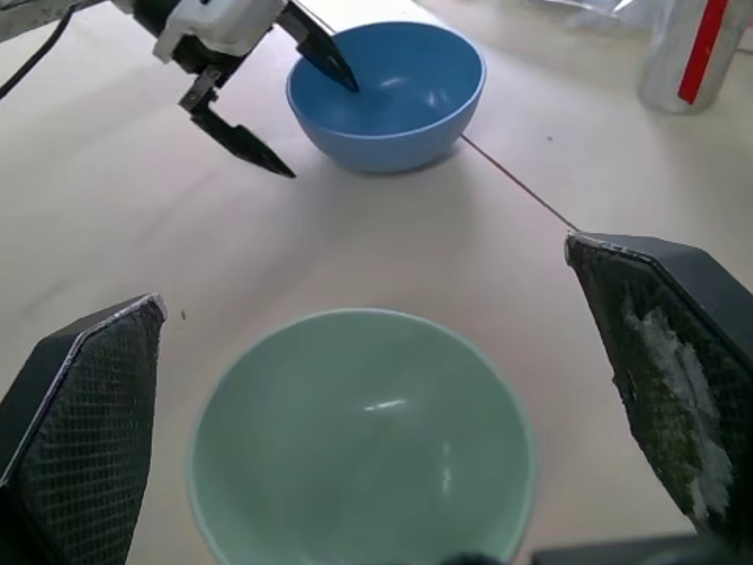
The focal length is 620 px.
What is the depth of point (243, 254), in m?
0.381
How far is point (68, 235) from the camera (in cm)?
40.8
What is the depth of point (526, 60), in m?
0.487
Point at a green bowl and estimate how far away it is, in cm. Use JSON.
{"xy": [359, 443], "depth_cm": 27.5}
